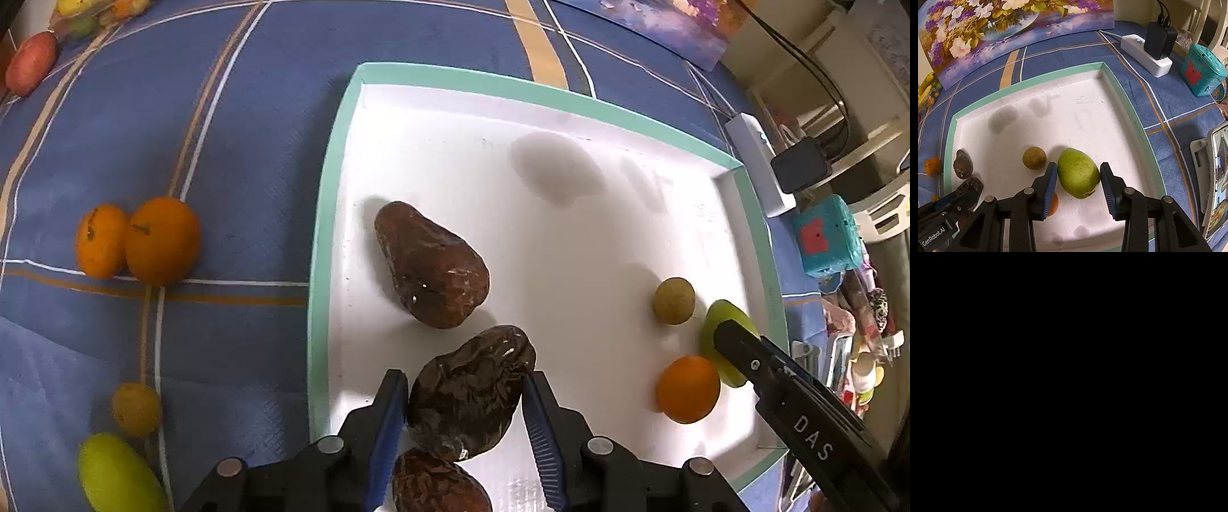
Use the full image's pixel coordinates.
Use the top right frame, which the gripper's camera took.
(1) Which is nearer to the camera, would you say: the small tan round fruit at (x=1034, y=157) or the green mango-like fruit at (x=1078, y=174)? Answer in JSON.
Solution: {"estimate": "green mango-like fruit"}
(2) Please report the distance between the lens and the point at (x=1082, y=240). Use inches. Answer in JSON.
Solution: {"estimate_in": 4.2}
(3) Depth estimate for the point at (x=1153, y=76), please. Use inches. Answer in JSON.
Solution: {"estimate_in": 8.0}
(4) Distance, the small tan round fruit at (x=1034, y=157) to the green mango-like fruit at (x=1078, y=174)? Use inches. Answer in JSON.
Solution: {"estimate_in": 2.2}
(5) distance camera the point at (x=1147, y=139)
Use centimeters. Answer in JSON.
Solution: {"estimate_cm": 12.0}
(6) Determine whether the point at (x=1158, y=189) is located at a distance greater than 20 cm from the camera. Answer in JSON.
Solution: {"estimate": false}
